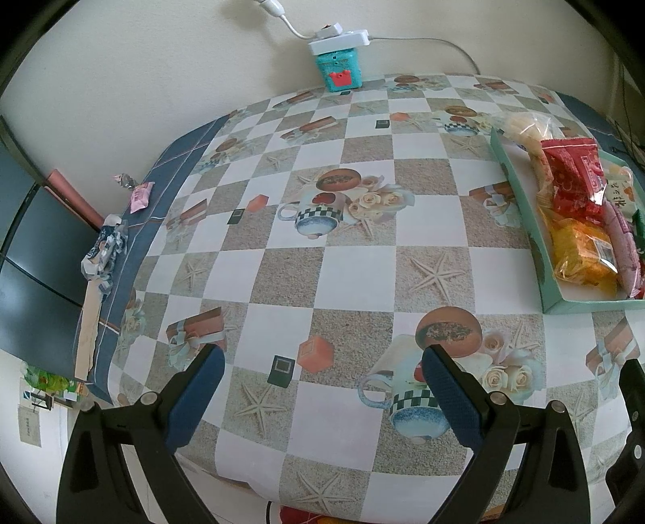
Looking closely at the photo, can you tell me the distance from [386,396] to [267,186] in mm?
282

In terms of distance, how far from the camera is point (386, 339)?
17.9 centimetres

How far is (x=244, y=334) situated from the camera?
0.22 m

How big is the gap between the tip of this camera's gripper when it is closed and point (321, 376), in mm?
64

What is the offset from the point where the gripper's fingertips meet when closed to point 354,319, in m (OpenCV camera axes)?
(0.026, -0.001, 0.063)

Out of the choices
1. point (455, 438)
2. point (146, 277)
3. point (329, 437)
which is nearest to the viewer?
point (455, 438)

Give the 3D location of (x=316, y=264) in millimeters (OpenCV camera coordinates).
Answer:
(-5, -12, 229)

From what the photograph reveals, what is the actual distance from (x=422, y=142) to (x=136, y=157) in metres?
0.98

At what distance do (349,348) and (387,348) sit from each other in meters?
0.03

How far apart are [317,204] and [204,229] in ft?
0.54

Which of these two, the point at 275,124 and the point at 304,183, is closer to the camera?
the point at 304,183

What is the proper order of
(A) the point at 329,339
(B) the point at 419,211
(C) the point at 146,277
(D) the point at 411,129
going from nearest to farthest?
(A) the point at 329,339, (B) the point at 419,211, (D) the point at 411,129, (C) the point at 146,277

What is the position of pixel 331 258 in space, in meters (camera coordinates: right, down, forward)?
(0.009, -0.017, 0.226)

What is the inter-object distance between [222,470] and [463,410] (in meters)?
0.21

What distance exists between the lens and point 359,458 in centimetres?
14.2

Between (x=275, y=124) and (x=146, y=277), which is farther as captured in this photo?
(x=275, y=124)

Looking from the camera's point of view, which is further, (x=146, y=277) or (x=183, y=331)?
(x=146, y=277)

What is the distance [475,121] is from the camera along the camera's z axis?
0.26 metres

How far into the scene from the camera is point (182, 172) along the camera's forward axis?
441mm

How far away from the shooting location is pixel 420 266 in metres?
0.20

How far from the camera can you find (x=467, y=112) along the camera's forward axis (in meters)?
0.27

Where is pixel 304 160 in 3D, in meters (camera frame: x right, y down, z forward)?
(-0.023, -0.159, 0.311)

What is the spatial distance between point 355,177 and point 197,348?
0.26 metres

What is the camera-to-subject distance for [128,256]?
367 mm

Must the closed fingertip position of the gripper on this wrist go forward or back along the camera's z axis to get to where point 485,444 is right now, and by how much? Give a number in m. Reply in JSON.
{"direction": "back", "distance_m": 0.086}

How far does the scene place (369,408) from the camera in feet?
0.52

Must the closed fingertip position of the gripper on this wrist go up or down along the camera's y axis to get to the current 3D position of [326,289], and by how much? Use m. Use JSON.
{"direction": "up", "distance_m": 0.024}
